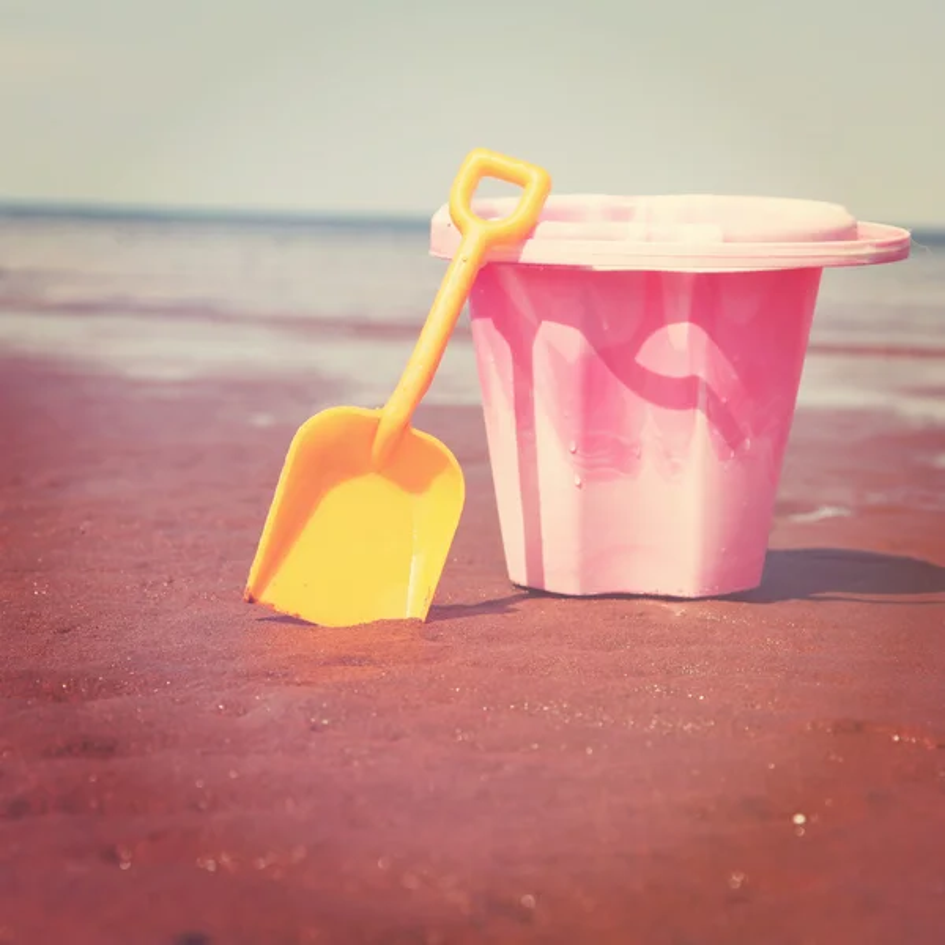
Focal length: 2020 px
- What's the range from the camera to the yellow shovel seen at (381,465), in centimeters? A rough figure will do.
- 83 cm from the camera.
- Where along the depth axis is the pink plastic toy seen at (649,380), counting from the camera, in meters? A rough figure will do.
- Estimated at 0.84 m.
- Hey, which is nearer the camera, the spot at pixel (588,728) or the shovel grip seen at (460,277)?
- The spot at pixel (588,728) is nearer.
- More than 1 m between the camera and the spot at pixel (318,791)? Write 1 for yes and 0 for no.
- 0
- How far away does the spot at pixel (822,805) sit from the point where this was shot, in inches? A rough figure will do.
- It's roughly 25 in from the lens.
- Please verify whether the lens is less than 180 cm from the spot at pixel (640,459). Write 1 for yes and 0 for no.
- 1
